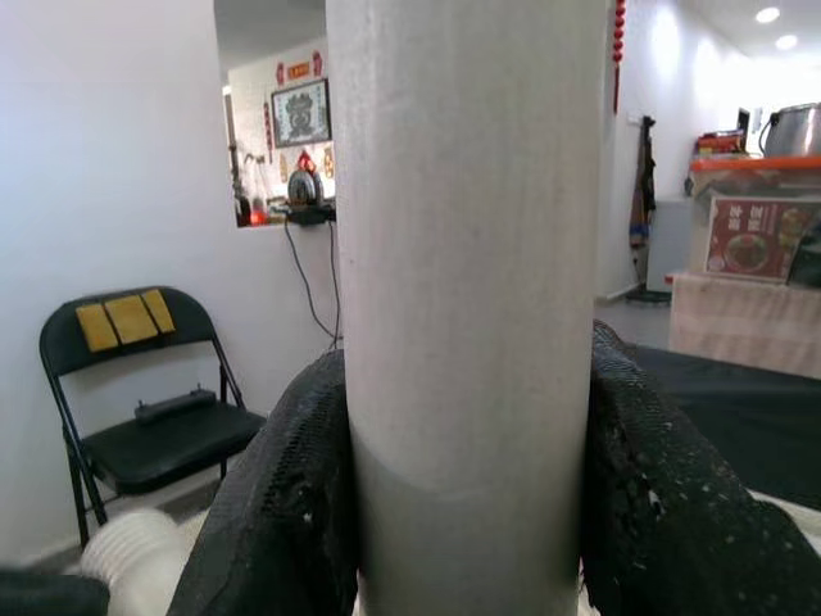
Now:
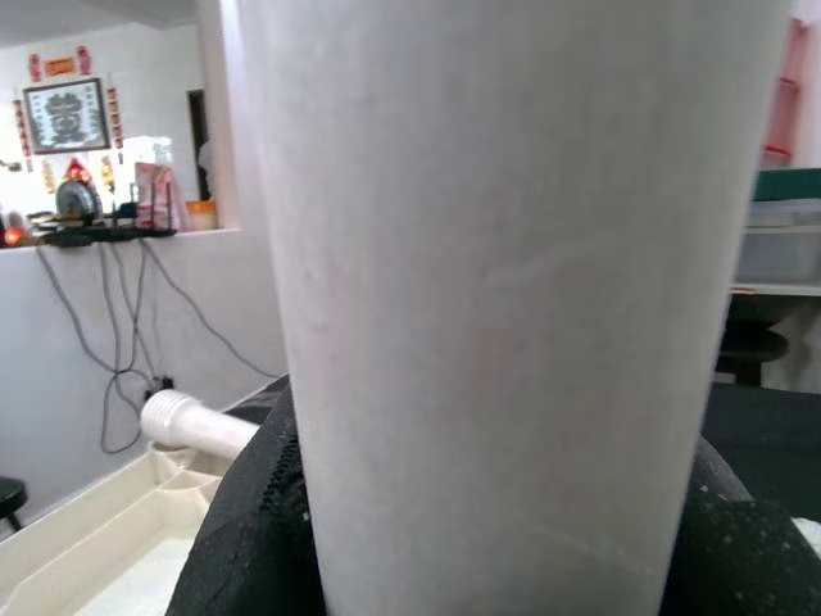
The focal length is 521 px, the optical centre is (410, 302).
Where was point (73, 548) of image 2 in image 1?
hidden
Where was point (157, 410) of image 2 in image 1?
hidden
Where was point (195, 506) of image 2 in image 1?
hidden
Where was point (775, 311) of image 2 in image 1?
out of view
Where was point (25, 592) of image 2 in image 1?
hidden
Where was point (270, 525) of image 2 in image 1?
on the gripper
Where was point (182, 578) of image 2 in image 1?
on the gripper
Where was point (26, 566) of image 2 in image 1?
hidden
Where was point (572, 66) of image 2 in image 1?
out of view
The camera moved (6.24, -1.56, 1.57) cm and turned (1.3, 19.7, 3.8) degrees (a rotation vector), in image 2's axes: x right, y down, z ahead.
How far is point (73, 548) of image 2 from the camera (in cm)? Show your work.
Match in image 1: hidden, so can't triangulate
Depth ≈ 31.4 cm
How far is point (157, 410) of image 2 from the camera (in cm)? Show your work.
Match in image 1: hidden, so can't triangulate
Depth ≈ 41.0 cm
